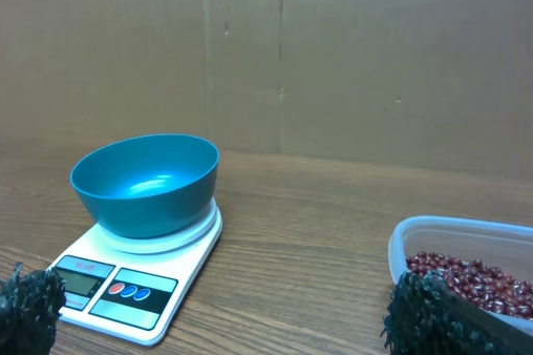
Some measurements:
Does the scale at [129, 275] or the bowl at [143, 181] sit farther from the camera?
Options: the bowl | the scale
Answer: the bowl
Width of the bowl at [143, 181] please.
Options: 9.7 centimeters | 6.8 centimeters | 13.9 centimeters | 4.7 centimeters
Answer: 13.9 centimeters
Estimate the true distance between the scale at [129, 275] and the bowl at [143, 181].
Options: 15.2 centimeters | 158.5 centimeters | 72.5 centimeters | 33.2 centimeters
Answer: 15.2 centimeters
